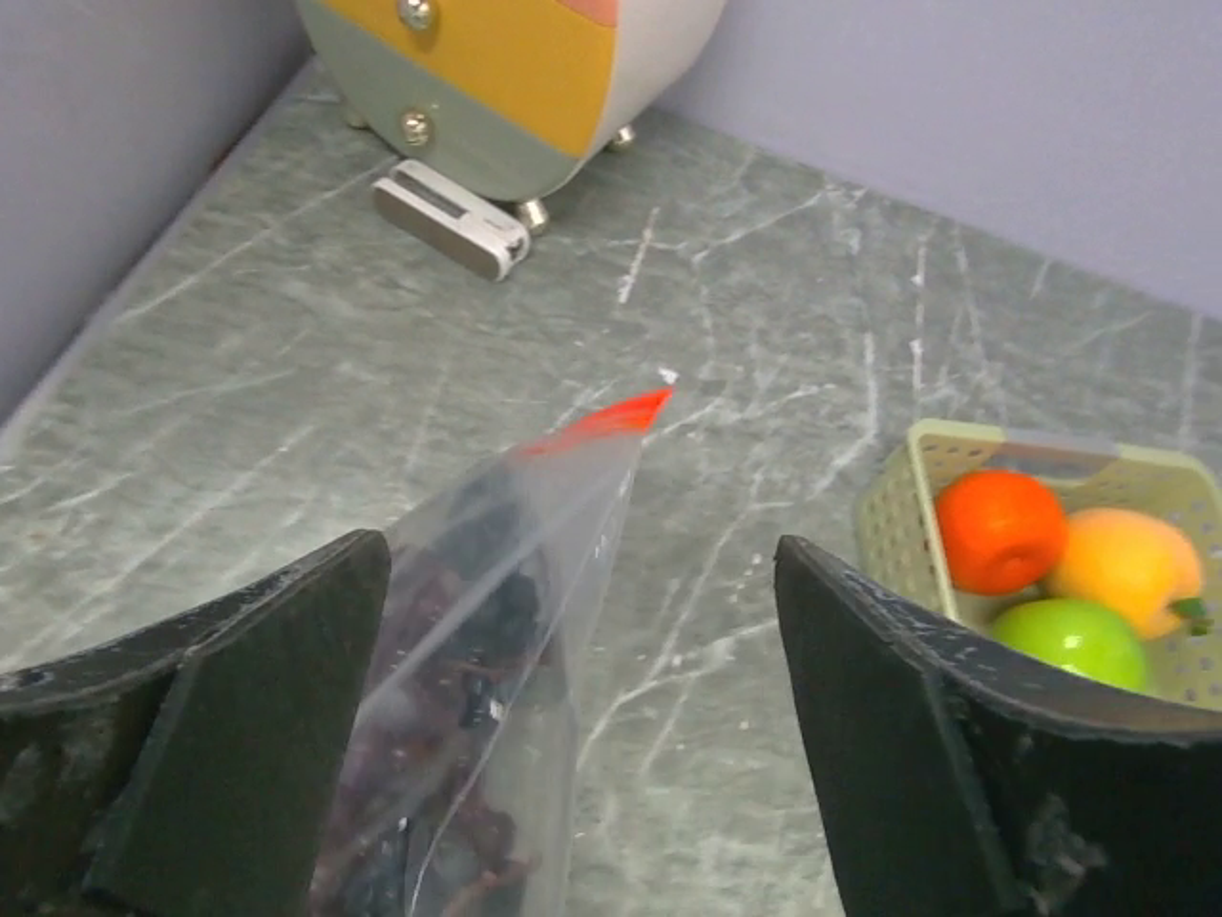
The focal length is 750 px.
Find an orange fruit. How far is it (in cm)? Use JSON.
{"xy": [999, 516], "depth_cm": 41.8}
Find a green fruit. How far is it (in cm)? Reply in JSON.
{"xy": [1075, 635], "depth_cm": 39.0}
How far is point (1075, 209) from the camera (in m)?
0.617
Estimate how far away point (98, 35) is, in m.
0.395
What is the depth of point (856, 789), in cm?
10.9
